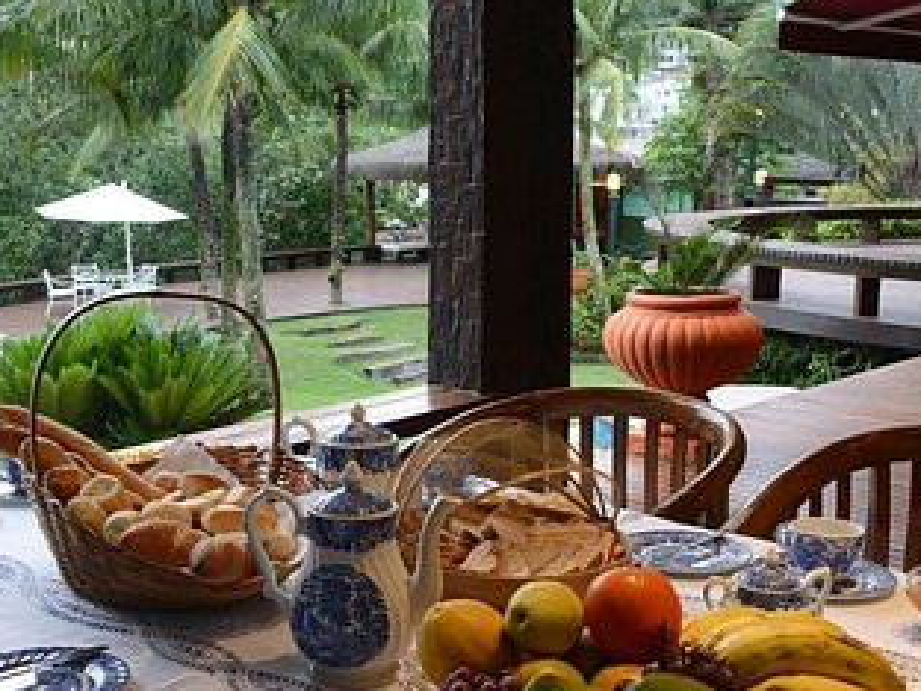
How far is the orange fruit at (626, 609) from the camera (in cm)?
115.9
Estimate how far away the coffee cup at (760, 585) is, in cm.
139.4
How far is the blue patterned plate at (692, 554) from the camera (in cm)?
166.2
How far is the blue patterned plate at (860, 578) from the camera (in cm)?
153.8
